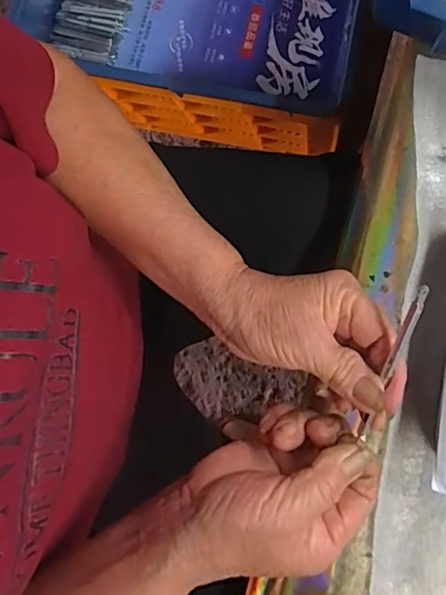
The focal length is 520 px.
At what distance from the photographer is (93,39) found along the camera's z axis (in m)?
0.637

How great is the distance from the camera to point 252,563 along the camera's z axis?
300 mm

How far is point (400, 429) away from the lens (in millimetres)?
379

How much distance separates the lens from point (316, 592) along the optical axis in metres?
0.395

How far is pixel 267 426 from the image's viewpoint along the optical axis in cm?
33.1

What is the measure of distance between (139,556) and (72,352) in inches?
4.21

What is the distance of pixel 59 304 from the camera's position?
0.297 metres

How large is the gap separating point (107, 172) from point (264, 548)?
0.704ft

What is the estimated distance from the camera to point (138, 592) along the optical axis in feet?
1.027

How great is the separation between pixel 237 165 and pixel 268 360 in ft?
0.735

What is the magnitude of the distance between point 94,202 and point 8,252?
0.073 m

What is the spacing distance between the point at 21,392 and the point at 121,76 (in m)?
0.449

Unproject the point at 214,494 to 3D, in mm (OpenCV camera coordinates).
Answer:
(0, 91, 305)

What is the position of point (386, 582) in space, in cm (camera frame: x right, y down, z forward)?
(11.0, 17.2, 38.6)

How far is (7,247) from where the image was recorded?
0.261m

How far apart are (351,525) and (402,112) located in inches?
10.65

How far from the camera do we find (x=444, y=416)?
0.338 metres

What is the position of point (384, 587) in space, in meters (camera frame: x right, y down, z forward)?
(0.108, 0.174, 0.387)
